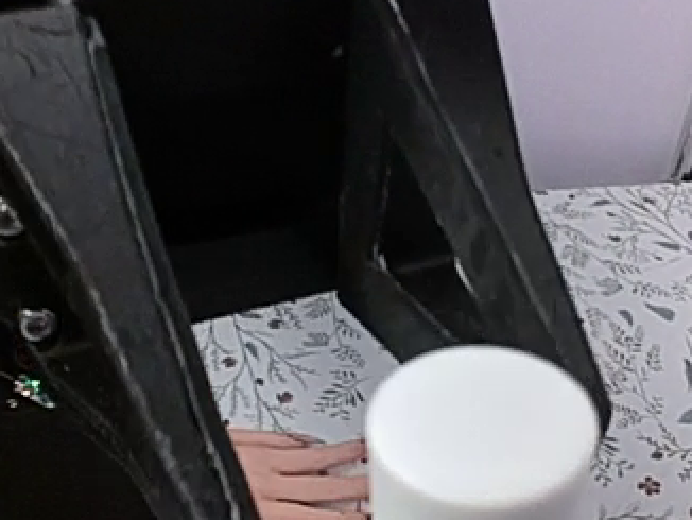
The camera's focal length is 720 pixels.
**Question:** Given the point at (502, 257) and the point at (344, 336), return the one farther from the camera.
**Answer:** The point at (344, 336) sits farther back.

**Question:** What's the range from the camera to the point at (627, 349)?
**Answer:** I'd estimate 0.580 m.

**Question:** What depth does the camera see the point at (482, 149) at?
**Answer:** Close to 0.094 m.

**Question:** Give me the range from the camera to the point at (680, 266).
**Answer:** The point at (680, 266) sits about 0.681 m away.

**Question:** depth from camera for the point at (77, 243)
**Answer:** Its depth is about 0.074 m.

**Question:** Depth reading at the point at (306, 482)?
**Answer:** The camera is 0.442 m from the point at (306, 482).

